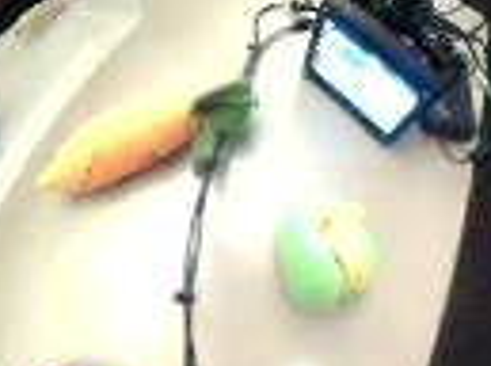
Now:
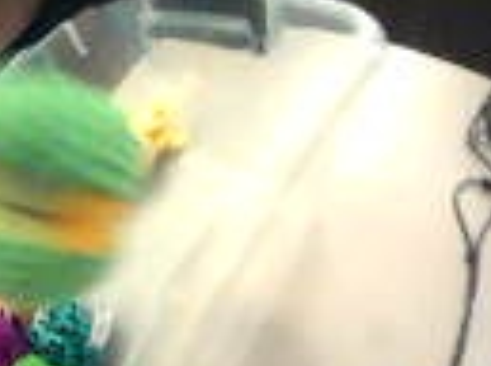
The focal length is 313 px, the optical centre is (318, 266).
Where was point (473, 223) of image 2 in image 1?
[268, 29]
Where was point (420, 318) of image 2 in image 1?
[190, 88]
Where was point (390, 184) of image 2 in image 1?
[209, 8]
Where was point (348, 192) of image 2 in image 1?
[174, 14]
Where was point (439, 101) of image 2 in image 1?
out of view
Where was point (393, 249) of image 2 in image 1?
[190, 46]
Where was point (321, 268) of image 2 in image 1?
[132, 60]
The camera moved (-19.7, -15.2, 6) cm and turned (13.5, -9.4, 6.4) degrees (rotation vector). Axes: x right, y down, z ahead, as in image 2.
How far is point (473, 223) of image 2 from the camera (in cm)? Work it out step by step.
Match in image 1: (268, 29)
Lens distortion: too large to triangulate
Estimated depth ≈ 31.1 cm
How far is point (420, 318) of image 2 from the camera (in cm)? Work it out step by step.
Match in image 1: (190, 88)
Lens distortion: too large to triangulate
Estimated depth ≈ 27.7 cm
